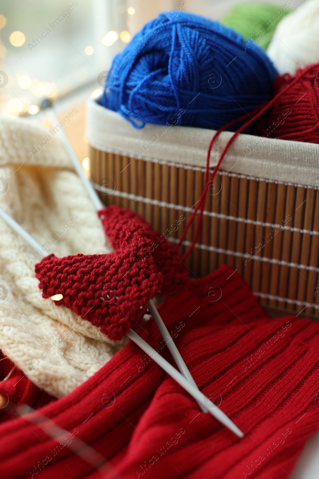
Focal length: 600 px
1. The metal knitting needle located at [149, 304] is how far from the camera?
about 470 mm
2. The blue yarn ball located at [187, 74] is how far from the camera?
about 498 mm
3. The garter stitch knitting sample located at [112, 275] is how far from the camera?
about 455 mm
4. The green yarn ball located at [256, 20] is how far from the camera?
about 637 mm
5. The spot at pixel [124, 111] is how far from the camera?
about 534 mm
6. The spot at pixel [113, 18] is how far from the camera?
about 735 mm
7. In this picture, how far from the camera is the spot at pixel [240, 175]?
about 517 mm
